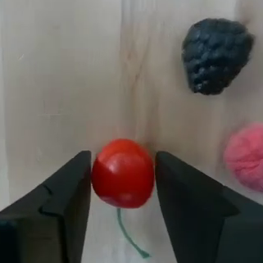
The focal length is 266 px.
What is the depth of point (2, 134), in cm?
11.2
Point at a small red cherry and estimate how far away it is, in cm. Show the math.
Location: (123, 175)
Edges: (101, 150), (148, 199)
Size in the image = sqrt((148 - 101)**2 + (199 - 150)**2) = 68 px
Physical size ~ 2.5 cm
Distance = focal length * physical size / size in the image = 266 * 2.5 / 68 = 9.8 cm
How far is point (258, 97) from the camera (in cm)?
10.8
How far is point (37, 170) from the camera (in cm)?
11.5
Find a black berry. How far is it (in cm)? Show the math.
Location: (216, 54)
Edges: (207, 94), (223, 19)
Size in the image = sqrt((223 - 207)**2 + (94 - 19)**2) = 77 px
Physical size ~ 2.6 cm
Distance = focal length * physical size / size in the image = 266 * 2.6 / 77 = 9.0 cm
